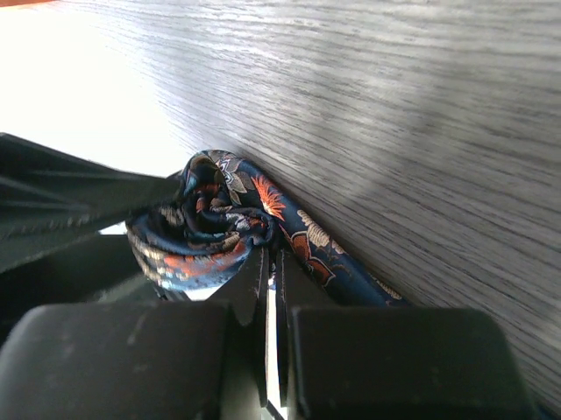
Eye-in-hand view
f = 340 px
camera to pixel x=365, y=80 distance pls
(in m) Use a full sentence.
Pixel x=365, y=80 is at a depth of 0.083 meters.
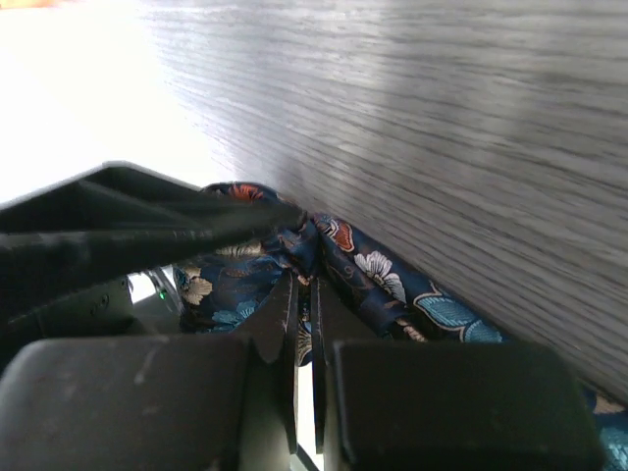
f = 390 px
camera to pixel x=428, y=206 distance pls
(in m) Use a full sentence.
Pixel x=428, y=206 is at a depth of 0.100 meters.
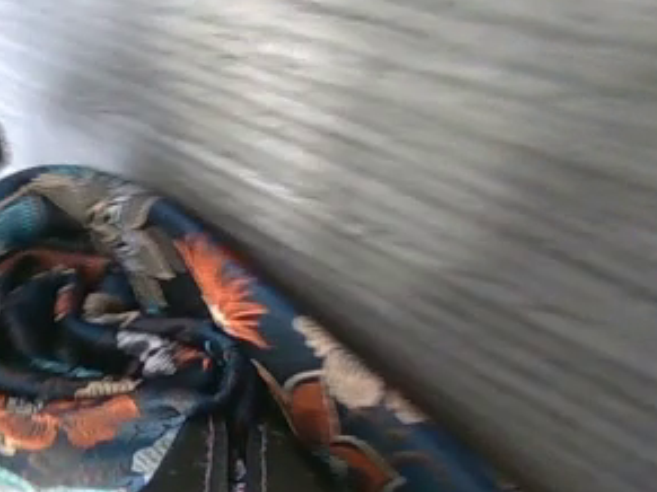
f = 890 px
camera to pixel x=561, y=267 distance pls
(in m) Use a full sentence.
Pixel x=561, y=267 is at a depth of 0.093 meters.
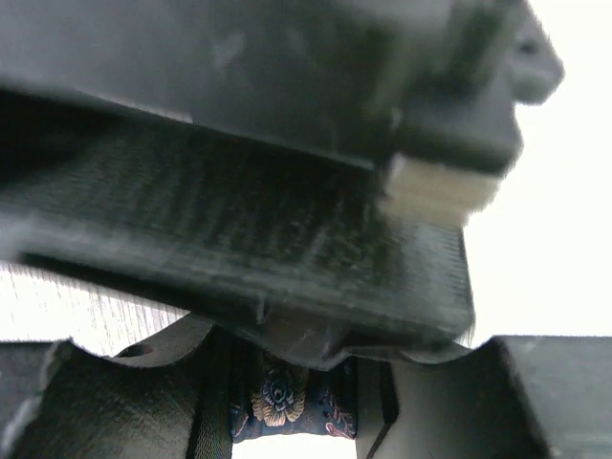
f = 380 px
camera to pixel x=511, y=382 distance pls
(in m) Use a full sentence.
Pixel x=511, y=382 is at a depth of 0.032 meters.
